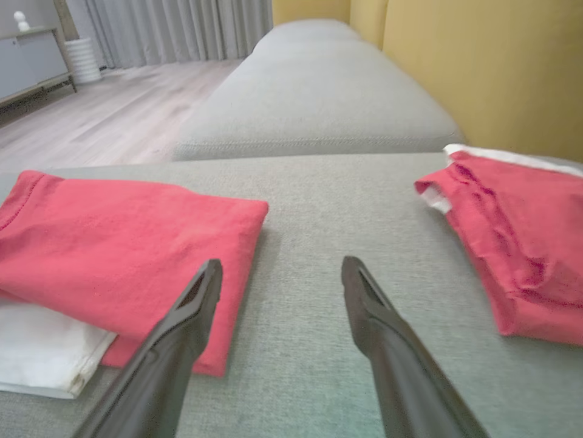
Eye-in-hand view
- Judge whether the garment seen at (89, 243) lies more than 90 millimetres away from the camera.
- Yes.
- How far into the scene is point (144, 268), counting from the camera? A rough figure will do.
- 167 millimetres.
- in the picture how much farther away point (255, 90) is than point (496, 91)
A rough figure will do.
- 178 millimetres.
- please estimate depth for point (11, 394)
A rough figure will do.
- 142 millimetres.
